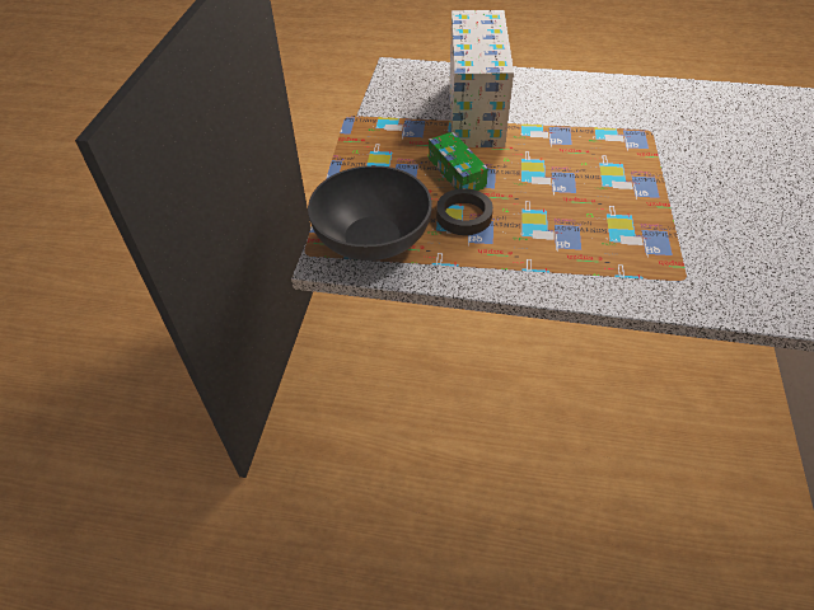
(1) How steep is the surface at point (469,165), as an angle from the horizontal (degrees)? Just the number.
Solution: 1
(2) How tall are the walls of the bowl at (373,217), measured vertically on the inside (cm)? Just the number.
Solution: 7
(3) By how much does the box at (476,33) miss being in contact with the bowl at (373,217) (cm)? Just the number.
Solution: 20
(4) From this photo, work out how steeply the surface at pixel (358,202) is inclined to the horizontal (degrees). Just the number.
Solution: 39
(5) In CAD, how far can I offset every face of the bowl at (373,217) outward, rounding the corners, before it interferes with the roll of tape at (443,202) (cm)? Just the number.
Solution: 3
